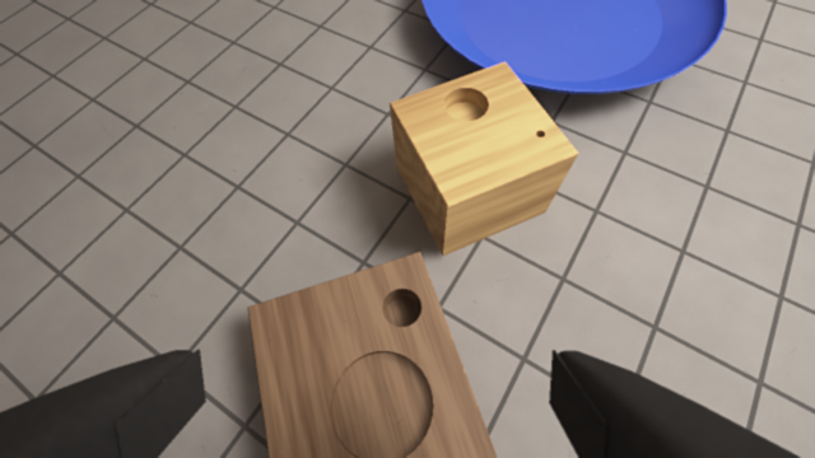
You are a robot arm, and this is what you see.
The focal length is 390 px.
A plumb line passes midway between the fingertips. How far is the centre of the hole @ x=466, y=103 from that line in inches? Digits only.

5.0

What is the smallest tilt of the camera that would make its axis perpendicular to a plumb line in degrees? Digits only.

64

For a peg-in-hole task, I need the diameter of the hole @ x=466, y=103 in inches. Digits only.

0.8

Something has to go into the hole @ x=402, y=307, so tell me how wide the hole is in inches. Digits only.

0.7

